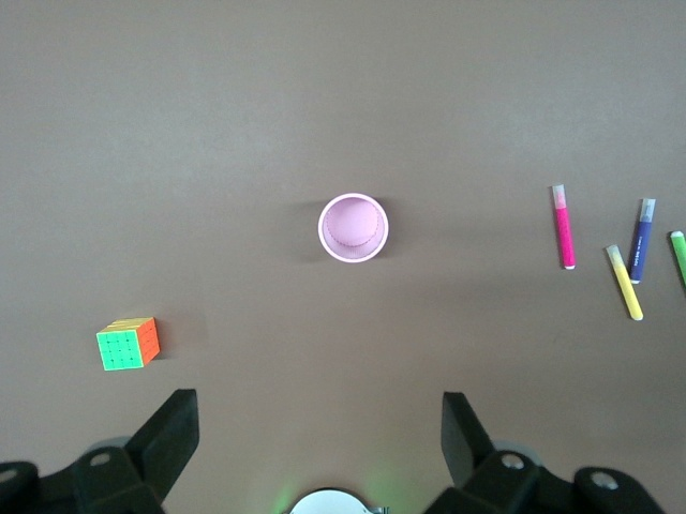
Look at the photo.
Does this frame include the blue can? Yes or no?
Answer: no
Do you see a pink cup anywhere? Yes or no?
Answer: yes
